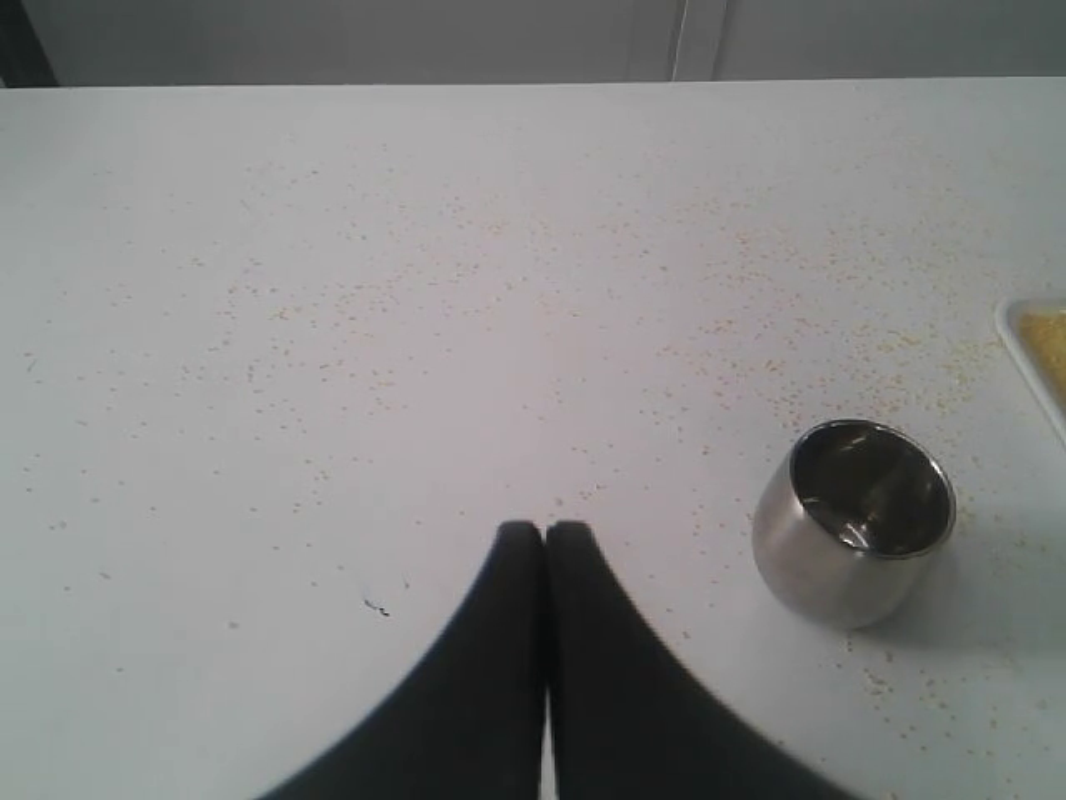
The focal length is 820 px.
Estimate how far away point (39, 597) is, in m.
0.374
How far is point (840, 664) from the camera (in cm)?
36.3
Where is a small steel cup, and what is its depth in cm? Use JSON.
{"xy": [856, 509], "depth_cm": 38.9}
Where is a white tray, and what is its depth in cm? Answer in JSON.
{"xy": [1008, 312], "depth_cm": 49.7}
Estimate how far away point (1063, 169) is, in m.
0.608
